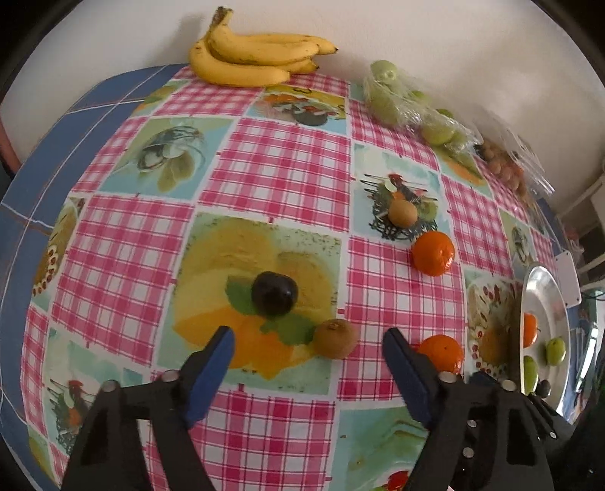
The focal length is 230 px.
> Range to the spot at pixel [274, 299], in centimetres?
Roughly 13.1 centimetres.
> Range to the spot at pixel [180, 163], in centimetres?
Roughly 17.5 centimetres.
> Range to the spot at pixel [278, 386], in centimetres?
Roughly 13.1 centimetres.
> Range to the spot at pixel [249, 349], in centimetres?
Roughly 13.6 centimetres.
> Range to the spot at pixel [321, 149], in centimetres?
Roughly 21.1 centimetres.
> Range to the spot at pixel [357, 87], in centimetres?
Roughly 30.2 centimetres.
